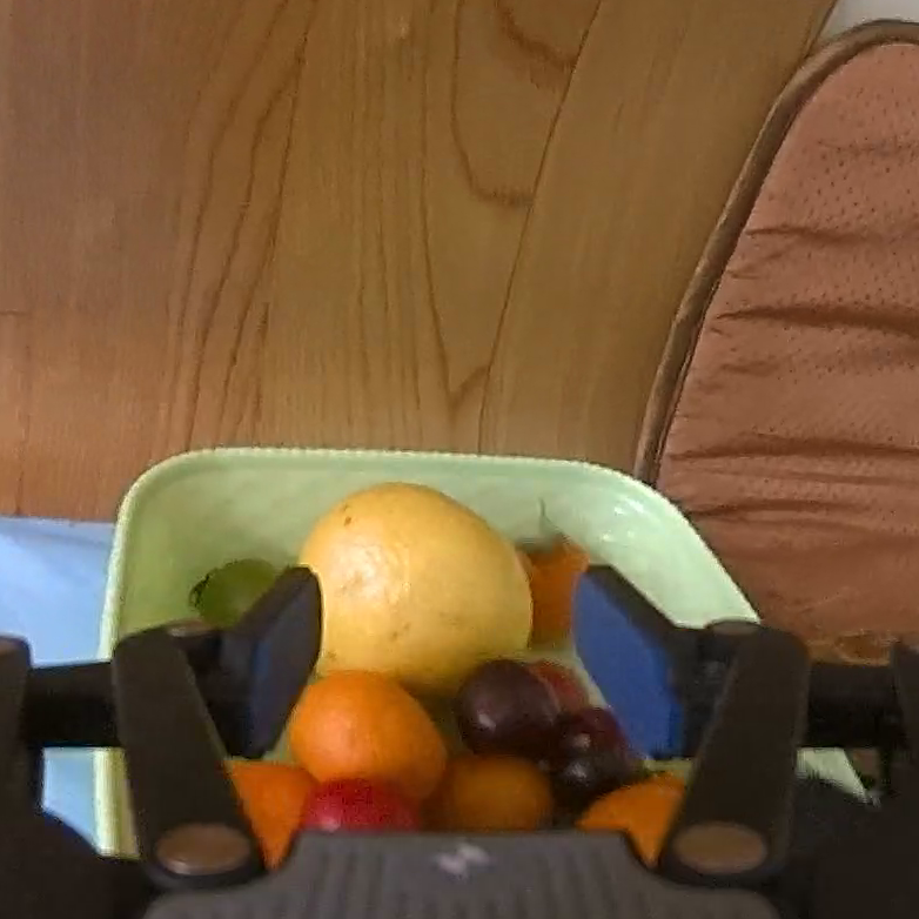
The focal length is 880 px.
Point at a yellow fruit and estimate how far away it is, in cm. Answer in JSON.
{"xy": [423, 591], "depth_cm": 20.8}
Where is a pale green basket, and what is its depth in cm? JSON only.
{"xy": [201, 511], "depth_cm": 24.8}
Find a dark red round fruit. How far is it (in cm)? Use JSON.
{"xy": [508, 708], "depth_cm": 20.1}
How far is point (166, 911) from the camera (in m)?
0.049
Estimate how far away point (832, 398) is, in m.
0.363
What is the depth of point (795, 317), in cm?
34.0
